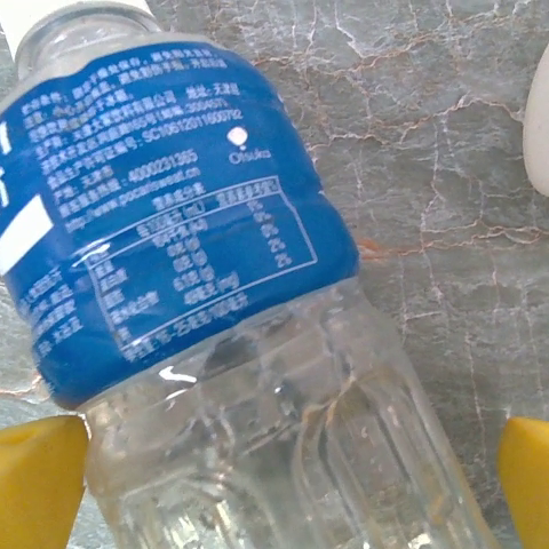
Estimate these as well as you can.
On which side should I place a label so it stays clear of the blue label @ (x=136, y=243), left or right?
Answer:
Right.
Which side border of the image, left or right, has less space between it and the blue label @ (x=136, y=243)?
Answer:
Left.
